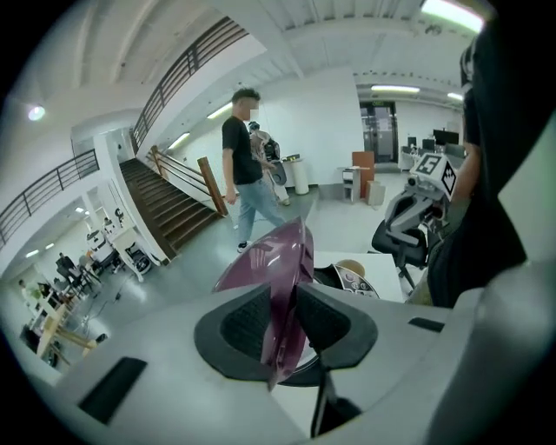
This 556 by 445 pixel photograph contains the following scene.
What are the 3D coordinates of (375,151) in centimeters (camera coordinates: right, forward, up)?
(338.7, 380.6, 250.0)

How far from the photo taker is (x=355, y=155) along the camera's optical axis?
2292 millimetres

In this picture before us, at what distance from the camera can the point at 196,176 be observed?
2541mm

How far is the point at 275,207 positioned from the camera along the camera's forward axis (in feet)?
4.123

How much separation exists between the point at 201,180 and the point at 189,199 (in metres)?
0.577

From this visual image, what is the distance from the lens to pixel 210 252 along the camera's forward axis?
1679mm

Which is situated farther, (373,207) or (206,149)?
(206,149)

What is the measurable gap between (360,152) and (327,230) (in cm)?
178.2

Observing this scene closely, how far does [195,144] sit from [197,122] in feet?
2.396

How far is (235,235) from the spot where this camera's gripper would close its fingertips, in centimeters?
198.0

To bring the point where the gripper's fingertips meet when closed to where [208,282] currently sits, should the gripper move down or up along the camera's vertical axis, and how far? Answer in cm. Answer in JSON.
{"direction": "down", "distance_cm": 61.3}

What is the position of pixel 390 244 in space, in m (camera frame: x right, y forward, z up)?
(0.890, 0.884, -0.195)

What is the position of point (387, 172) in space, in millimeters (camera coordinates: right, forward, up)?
(3669, 3652, 1675)

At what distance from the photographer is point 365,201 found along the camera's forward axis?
2411 mm

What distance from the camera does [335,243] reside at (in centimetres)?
165.8

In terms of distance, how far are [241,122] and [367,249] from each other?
6.171 ft

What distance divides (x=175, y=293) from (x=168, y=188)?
9.583 ft

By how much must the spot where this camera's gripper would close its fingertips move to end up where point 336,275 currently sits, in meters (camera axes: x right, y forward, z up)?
(0.113, 0.155, -0.068)

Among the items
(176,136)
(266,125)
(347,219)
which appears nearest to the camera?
(347,219)

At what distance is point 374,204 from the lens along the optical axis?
2.184 meters

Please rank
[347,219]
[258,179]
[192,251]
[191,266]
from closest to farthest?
1. [258,179]
2. [191,266]
3. [192,251]
4. [347,219]

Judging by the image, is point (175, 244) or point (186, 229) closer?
point (175, 244)

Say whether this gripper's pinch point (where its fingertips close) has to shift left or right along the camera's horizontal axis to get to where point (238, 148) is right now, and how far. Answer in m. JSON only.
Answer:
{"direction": "left", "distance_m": 0.340}

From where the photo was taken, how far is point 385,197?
2351mm

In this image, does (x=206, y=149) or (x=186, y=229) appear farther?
(x=206, y=149)

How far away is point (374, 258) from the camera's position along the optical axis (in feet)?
1.636

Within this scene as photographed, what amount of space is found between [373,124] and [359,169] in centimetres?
308.4
